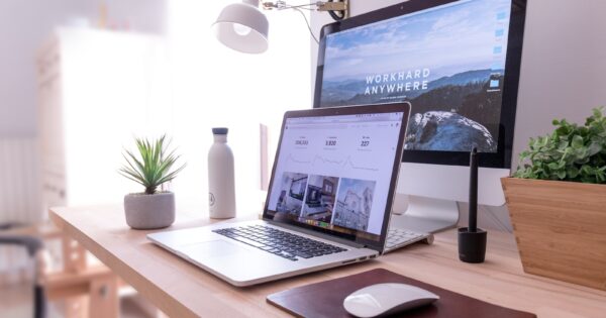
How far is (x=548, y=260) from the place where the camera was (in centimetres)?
52

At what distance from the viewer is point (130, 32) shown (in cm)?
224

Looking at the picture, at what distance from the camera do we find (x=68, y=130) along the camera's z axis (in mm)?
2109

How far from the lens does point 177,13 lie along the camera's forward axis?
2.41 metres

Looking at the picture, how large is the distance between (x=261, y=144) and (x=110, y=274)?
84cm

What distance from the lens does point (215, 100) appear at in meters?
2.25

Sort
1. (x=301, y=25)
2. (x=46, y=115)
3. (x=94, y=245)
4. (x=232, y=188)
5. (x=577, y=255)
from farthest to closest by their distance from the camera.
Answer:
(x=46, y=115)
(x=301, y=25)
(x=232, y=188)
(x=94, y=245)
(x=577, y=255)

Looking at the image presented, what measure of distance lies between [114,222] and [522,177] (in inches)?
31.2

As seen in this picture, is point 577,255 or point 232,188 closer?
point 577,255

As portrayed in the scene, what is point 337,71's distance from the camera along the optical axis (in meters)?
0.97

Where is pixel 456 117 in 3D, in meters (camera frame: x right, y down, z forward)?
(0.27, -0.07, 0.76)

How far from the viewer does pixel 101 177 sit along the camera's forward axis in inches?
88.0

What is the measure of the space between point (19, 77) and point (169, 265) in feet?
4.62

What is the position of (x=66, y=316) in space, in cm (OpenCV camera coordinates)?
(-102, 68, 187)

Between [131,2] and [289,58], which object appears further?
[131,2]

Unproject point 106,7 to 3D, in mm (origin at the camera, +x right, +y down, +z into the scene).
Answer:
(-866, -668, 1921)

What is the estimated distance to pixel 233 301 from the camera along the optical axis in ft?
1.53

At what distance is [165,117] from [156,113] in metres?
0.06

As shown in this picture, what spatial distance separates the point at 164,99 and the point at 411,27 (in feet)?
6.29

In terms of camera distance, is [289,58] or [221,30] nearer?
[221,30]

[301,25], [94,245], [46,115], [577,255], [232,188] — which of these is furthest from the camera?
[46,115]

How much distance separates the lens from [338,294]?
468 mm

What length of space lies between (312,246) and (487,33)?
17.6 inches
